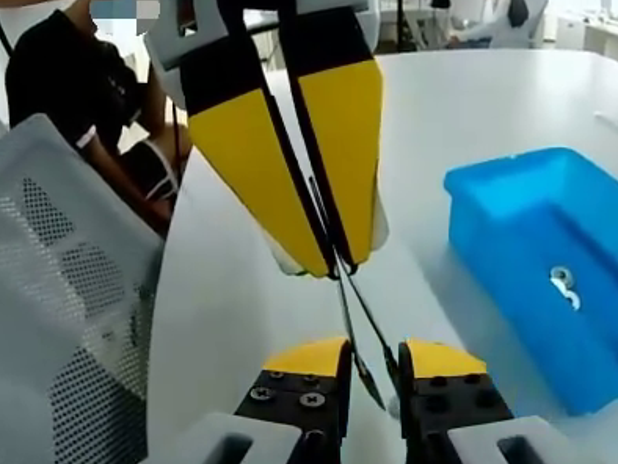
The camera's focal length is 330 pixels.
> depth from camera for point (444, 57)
Approximately 613 millimeters.
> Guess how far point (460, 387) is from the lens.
Approximately 74 millimeters.
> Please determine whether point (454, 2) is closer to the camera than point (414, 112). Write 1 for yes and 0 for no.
0
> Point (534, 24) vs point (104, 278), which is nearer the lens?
Point (104, 278).
